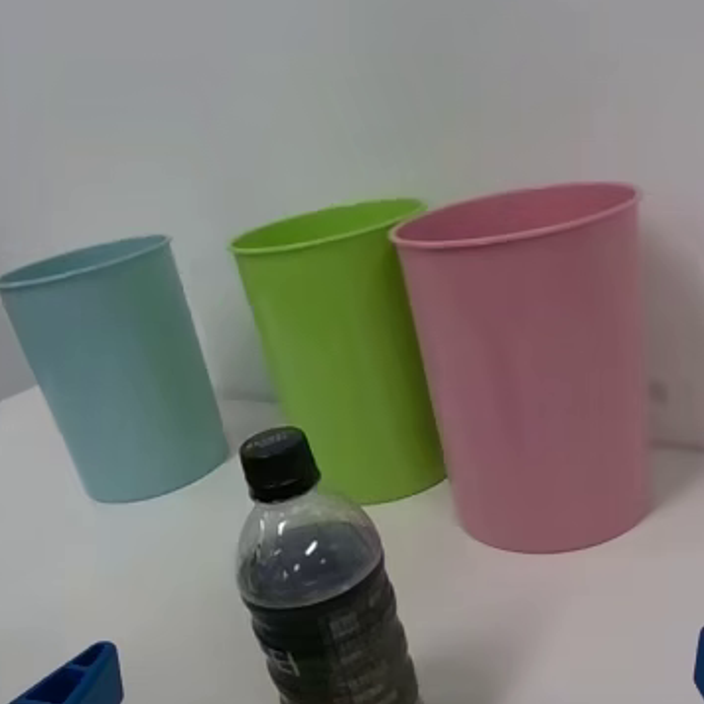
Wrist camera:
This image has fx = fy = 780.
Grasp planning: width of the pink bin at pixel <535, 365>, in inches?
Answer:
Around 5.7 in across.
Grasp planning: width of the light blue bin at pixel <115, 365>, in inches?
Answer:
Around 5.9 in across.
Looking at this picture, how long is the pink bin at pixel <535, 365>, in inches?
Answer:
That's around 10.5 in.
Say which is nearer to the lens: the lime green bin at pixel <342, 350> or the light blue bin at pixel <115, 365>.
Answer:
The nearer one is the lime green bin.
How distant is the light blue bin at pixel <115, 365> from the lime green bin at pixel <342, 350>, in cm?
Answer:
About 23.4 cm.
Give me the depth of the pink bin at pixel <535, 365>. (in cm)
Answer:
Somewhere near 47.8 cm.
